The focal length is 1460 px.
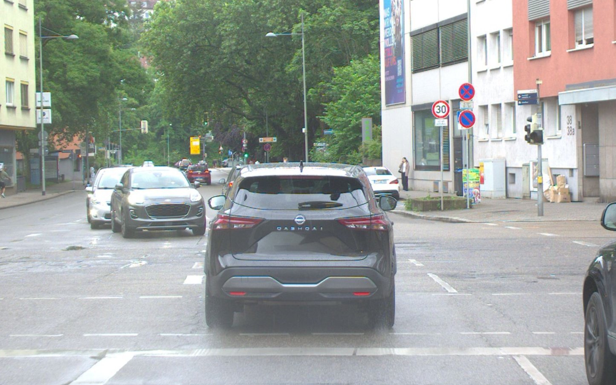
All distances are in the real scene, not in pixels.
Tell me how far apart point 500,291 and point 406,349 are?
5815 millimetres

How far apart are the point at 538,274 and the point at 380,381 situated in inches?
412

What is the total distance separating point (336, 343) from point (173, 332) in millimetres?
1714

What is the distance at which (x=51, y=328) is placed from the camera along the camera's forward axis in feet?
46.9

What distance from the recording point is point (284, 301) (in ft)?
42.8

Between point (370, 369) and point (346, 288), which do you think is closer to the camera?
point (370, 369)

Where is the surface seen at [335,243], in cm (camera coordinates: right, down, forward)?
(25, 45, 1294)

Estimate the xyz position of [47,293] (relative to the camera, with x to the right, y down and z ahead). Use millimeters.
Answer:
(-3271, 1267, 18441)

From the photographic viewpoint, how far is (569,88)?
160 feet

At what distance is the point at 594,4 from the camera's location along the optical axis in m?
46.2

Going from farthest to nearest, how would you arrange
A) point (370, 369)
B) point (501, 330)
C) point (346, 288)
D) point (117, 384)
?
point (501, 330)
point (346, 288)
point (370, 369)
point (117, 384)

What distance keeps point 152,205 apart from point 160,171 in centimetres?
218

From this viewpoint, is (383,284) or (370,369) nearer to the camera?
(370,369)

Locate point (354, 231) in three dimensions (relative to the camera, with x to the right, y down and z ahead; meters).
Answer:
(0.41, 0.34, 12.94)

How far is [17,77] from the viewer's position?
258ft

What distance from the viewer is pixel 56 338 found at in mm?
13792

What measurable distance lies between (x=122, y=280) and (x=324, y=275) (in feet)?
26.3

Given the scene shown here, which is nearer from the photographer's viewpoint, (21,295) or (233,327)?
(233,327)

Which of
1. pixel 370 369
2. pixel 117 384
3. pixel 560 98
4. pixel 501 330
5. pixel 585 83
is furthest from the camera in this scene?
pixel 560 98

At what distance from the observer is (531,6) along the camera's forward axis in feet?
171

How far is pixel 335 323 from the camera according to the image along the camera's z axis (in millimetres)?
13036

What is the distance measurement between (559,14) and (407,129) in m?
24.2

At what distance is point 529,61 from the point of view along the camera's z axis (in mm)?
52584
